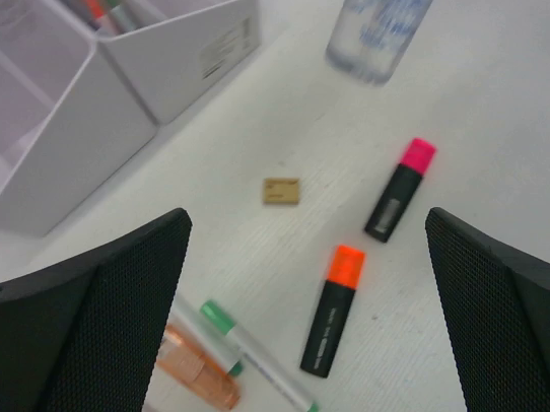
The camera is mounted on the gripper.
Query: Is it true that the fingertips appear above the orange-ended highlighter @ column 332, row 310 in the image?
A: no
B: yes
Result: B
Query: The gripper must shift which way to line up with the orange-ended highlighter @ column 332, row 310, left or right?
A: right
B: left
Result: A
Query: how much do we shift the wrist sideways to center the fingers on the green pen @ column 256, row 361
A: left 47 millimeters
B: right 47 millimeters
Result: A
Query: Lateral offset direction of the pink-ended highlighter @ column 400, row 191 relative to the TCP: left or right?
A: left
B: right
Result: B
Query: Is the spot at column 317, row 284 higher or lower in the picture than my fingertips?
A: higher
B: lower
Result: B
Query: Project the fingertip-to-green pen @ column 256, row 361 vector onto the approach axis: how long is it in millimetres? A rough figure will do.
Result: 16 millimeters
